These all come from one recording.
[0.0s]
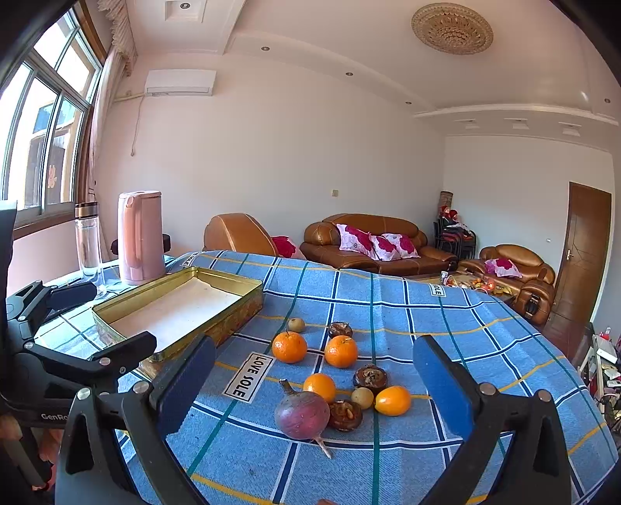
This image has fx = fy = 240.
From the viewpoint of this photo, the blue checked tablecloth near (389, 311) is 0.45 m away.
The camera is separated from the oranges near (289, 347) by 0.30 m.
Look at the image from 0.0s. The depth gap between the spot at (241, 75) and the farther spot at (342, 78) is 0.51 m.
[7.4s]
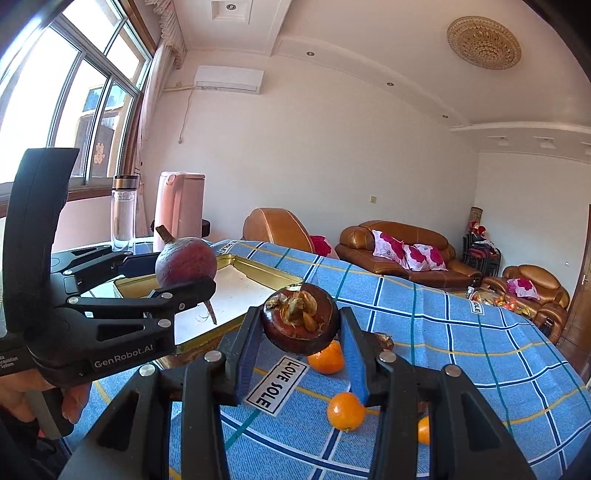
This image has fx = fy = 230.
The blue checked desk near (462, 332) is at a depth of 0.32 m.
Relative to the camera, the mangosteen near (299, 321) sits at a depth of 0.10 m.
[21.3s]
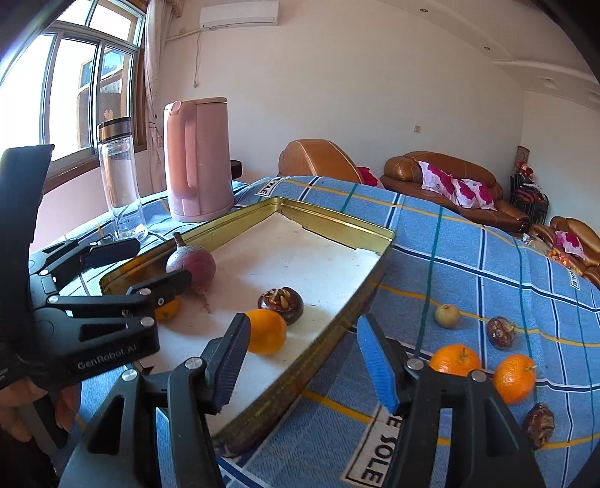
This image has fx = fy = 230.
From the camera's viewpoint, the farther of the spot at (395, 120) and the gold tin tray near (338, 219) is the spot at (395, 120).
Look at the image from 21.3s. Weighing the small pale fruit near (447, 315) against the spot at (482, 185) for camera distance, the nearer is the small pale fruit near (447, 315).
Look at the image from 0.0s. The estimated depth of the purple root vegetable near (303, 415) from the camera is 0.18 m.
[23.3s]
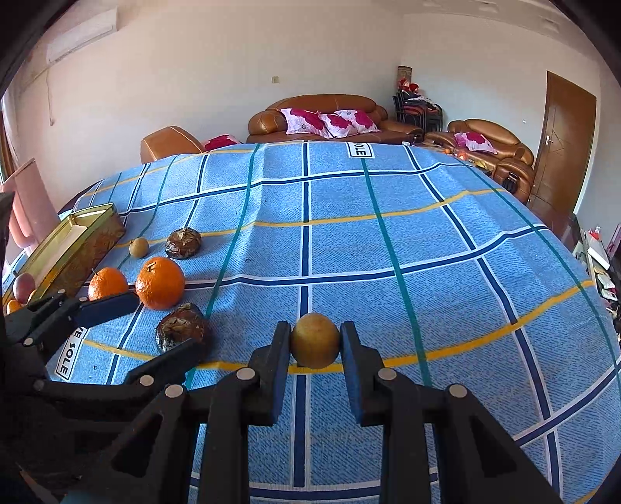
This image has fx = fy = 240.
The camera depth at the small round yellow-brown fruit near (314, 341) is 0.11 m.
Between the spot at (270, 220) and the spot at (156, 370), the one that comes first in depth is the spot at (156, 370).
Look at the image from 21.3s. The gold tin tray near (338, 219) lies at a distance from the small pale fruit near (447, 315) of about 0.19 m.
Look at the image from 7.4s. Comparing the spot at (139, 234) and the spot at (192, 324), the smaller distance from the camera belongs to the spot at (192, 324).
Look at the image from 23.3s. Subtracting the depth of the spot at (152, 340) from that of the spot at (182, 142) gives 0.90 m.
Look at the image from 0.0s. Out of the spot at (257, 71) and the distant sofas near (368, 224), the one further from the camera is the distant sofas near (368, 224).
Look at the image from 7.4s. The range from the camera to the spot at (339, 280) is 0.47 m.
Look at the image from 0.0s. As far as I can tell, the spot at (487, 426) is 0.04 m from the camera.
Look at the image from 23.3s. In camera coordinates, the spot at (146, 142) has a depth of 1.03 m.
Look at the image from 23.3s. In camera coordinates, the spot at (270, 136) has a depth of 2.08 m.
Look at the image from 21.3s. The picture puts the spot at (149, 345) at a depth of 0.09 m.
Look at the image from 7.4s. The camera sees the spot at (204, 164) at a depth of 2.28 m.
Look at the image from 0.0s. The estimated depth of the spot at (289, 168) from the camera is 2.67 m.
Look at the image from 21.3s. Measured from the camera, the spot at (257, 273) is 0.26 m away.
